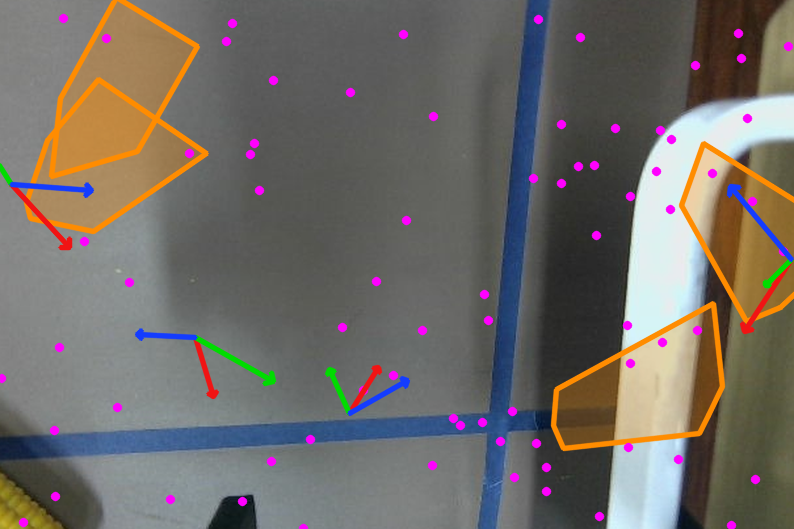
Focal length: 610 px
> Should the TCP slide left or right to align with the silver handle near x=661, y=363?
Confirmed: right.
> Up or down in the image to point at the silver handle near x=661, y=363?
Up, as the camera sees it.
